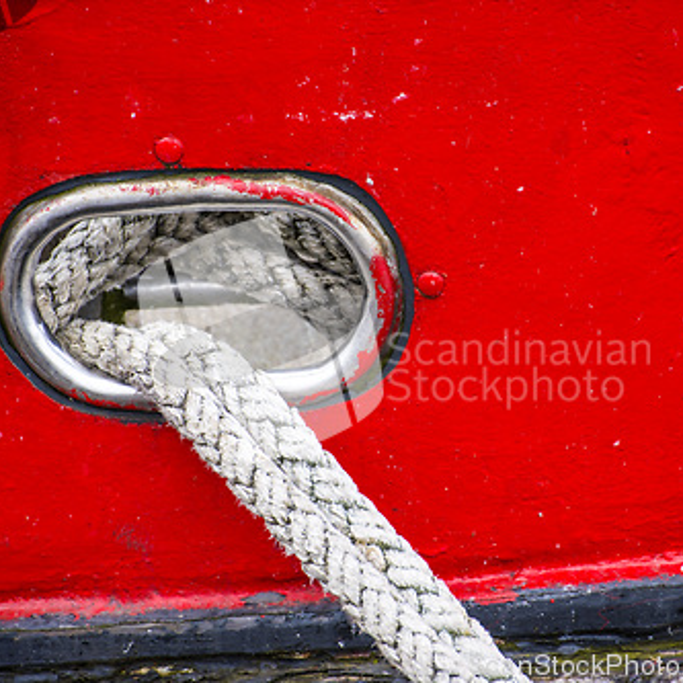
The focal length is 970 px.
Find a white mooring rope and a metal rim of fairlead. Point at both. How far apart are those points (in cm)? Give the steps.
White mooring rope: pixel (265, 439), depth ≈ 56.3 cm
Metal rim of fairlead: pixel (175, 199), depth ≈ 56.9 cm
Difference in the image plane ≈ 15.0 cm
Depth difference = 56.9 − 56.3 = 0.6 cm
Straight-line distance = √(difference in the image plane² + depth difference²) = √(15.0² + 0.6²) = 15.0 cm
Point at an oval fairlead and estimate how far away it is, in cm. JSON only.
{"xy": [216, 277], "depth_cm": 66.0}
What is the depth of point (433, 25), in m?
0.56
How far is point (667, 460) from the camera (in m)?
0.65
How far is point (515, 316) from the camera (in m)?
0.61
